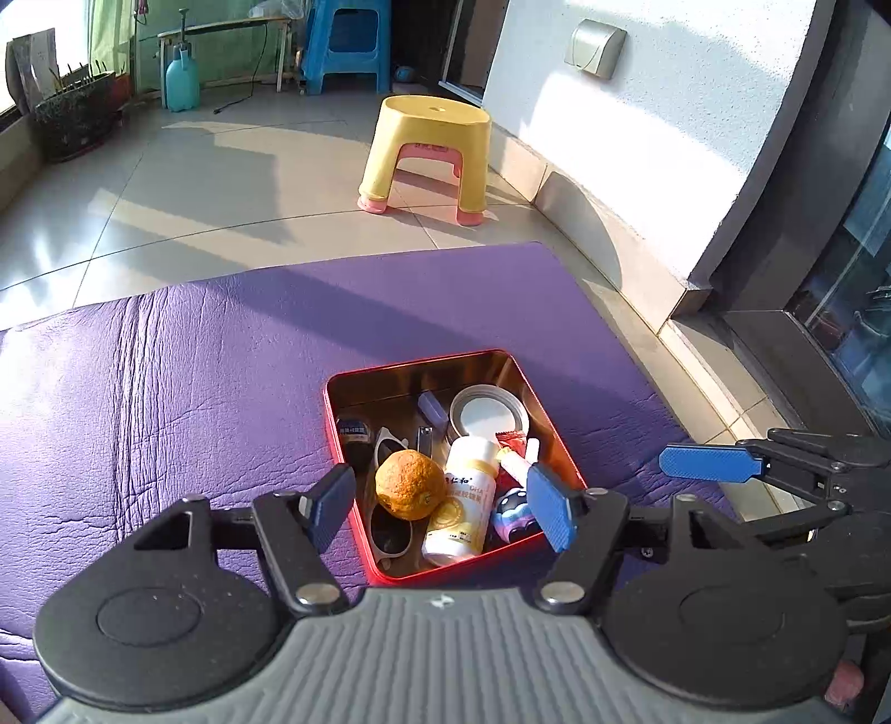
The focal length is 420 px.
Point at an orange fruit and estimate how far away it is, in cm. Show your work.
Pixel: (410, 483)
Edges: (383, 463), (435, 507)
Size in pixels = sqrt((435 - 383)^2 + (507 - 463)^2) = 68 px
Actual size: about 5.0 cm
Depth = focal length * actual size / size in pixels = 420 * 5.0 / 68 = 30.9 cm
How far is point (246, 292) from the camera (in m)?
0.488
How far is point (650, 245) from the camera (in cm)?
60.4
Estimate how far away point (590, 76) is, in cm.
60.6
